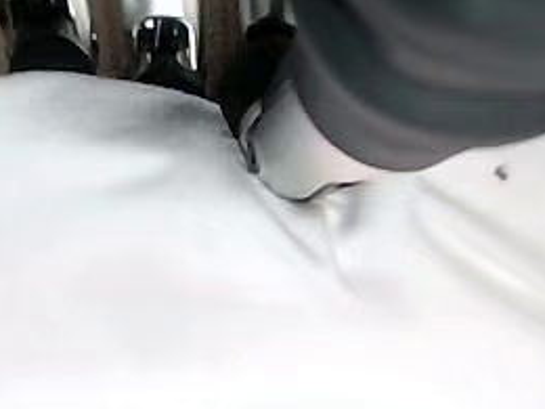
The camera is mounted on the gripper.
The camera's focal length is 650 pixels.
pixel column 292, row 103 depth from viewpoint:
99 mm
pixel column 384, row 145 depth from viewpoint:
87 mm
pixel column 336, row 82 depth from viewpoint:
80 mm
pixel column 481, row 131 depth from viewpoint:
81 mm
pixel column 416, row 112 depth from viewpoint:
79 mm
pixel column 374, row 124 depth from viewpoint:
84 mm
